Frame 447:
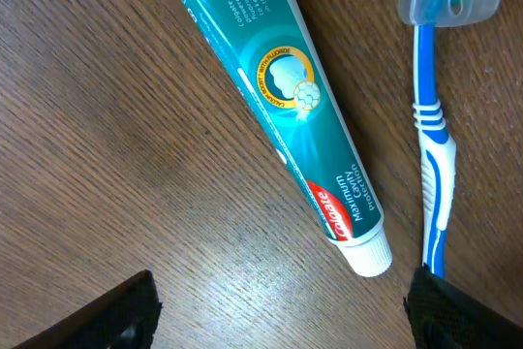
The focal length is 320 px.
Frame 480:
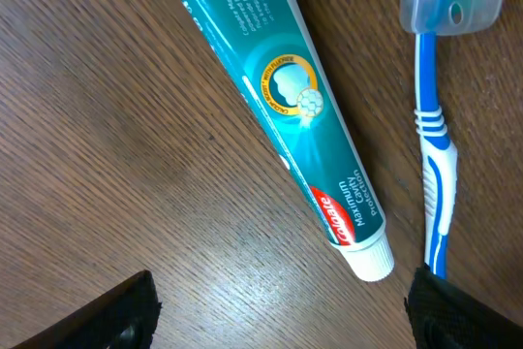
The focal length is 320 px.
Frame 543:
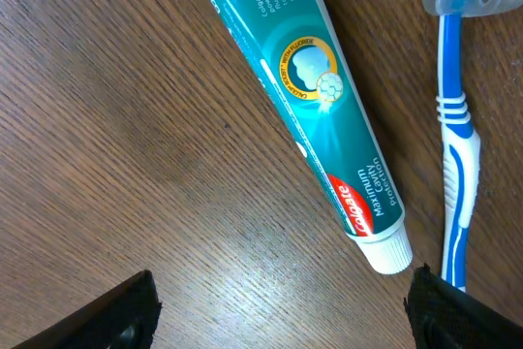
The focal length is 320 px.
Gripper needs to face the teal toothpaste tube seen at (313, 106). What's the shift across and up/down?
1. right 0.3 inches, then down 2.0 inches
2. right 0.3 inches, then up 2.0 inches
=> 2
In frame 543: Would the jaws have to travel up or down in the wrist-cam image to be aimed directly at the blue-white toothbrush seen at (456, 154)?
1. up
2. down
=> 1
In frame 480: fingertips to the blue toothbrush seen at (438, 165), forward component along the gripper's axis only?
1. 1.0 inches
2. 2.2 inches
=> 1
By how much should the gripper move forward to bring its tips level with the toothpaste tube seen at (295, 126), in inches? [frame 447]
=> 0.5 inches
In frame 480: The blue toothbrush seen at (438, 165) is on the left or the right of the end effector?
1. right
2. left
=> 1
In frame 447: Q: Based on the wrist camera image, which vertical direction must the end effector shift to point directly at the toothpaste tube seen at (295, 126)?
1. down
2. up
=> 2
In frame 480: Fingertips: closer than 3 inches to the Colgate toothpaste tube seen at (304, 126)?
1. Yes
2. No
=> 1
